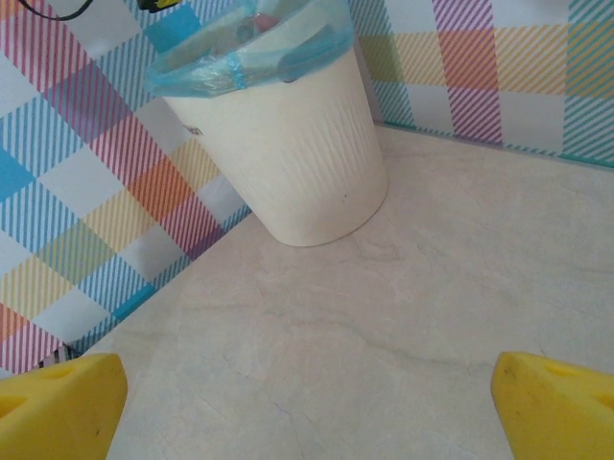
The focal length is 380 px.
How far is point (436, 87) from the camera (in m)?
0.614
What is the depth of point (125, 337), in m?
0.614
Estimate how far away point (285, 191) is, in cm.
49.7
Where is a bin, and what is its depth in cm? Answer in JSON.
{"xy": [275, 109], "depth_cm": 41.1}
